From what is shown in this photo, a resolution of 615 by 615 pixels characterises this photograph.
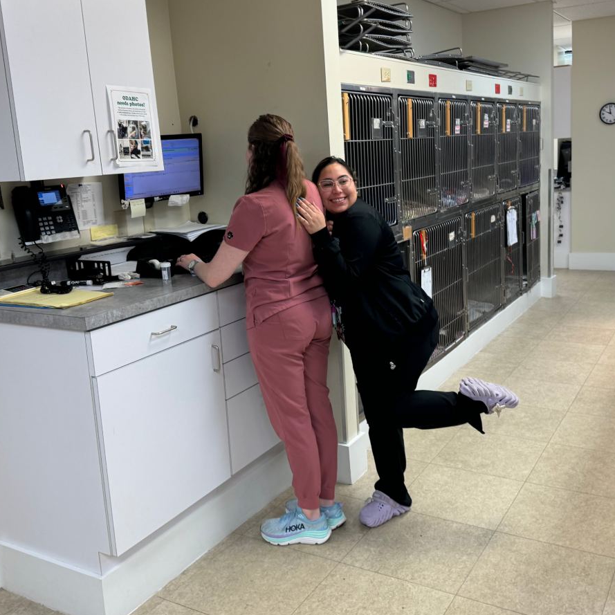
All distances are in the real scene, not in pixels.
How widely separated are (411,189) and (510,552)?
6.58 feet

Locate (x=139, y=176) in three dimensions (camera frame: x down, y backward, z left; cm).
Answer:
(-54, -283, 69)

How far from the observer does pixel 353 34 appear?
3.35 m

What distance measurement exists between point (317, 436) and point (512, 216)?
3284 millimetres

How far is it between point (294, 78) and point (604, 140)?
5459 mm

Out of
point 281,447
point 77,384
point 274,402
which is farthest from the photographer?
point 281,447

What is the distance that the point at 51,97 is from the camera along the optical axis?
2218 mm

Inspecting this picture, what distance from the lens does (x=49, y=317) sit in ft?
6.89

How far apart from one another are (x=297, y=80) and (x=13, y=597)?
2199 millimetres

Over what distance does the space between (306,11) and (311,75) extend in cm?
25

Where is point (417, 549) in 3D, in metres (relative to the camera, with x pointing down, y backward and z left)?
(0.90, -2.56, -0.41)

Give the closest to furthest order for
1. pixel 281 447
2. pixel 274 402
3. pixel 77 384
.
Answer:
pixel 77 384
pixel 274 402
pixel 281 447

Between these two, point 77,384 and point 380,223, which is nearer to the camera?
point 77,384

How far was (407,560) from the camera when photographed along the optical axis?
2497 mm

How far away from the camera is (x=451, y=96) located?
163 inches

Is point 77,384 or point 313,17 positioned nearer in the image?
point 77,384

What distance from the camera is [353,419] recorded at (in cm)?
307

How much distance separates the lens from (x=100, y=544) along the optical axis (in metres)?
2.22

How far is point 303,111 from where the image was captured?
2.81 m

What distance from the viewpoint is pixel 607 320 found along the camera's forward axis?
5.45 metres

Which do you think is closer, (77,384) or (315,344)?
(77,384)

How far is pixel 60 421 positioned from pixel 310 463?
35.5 inches

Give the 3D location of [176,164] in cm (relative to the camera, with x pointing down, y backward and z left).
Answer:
(-62, -298, 57)
